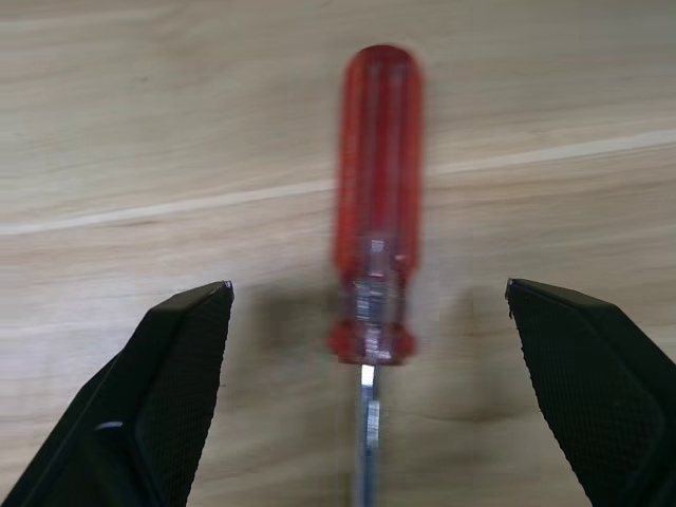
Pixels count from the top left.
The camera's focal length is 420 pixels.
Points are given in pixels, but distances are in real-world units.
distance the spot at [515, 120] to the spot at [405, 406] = 9 cm
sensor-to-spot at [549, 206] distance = 13 cm
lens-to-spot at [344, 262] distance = 12 cm
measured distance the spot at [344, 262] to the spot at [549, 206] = 7 cm
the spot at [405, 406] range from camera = 11 cm
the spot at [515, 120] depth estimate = 13 cm
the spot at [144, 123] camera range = 13 cm
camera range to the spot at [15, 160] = 13 cm
